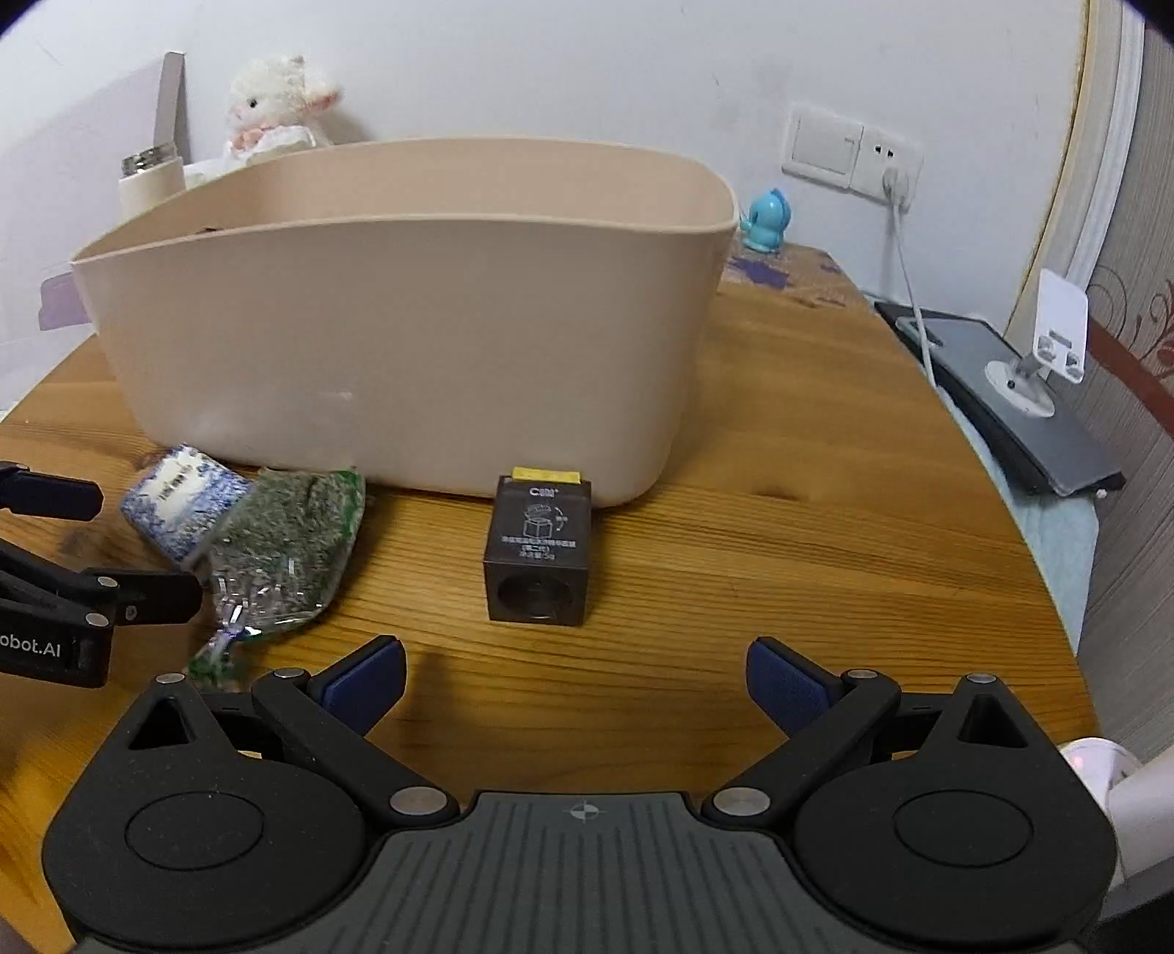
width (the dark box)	32 mm
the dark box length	53 mm
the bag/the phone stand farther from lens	The phone stand
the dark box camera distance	166 mm
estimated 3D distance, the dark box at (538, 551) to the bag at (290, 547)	85 mm
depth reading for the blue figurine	494 mm
